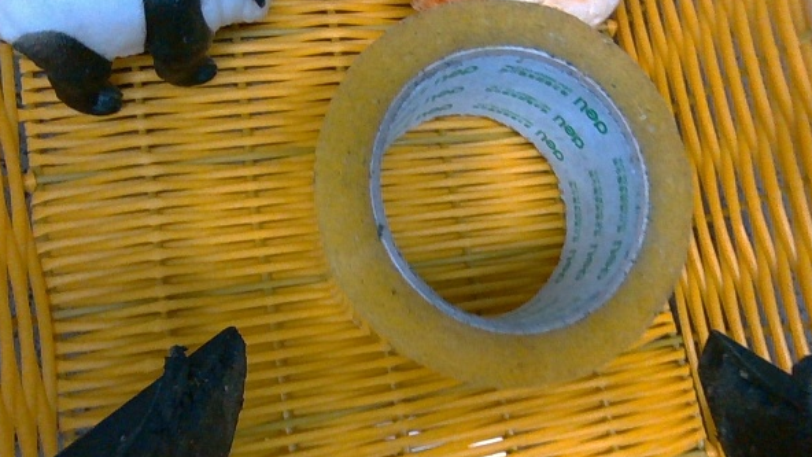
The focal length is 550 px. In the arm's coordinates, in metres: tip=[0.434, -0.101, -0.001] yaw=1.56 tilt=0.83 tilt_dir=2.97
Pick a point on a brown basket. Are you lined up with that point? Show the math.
Brown basket: at (146, 228)
Going straight down, the gripper lands at: (429, 366)
Offset right in the picture ≈ -0.084 m
Offset up in the picture ≈ 0.043 m
Picture right, in the arm's axes = (cos(yaw), sin(yaw)) = (cos(1.56), sin(1.56)) = (0.011, 1.000)
Picture up, in the arm's axes = (-sin(yaw), cos(yaw)) = (-1.000, 0.011)
Move = offset right × picture right + offset up × picture up = -0.084 × (0.011, 1.000) + 0.043 × (-1.000, 0.011) = (-0.044, -0.084) m
New position = tip + move = (0.434, -0.101) + (-0.044, -0.084) = (0.390, -0.185) m
Length of the move = √((-0.044)² + (-0.084)²) = 0.095 m
Lined up (within 0.02 m)? 0.095 ≥ 0.02, so no
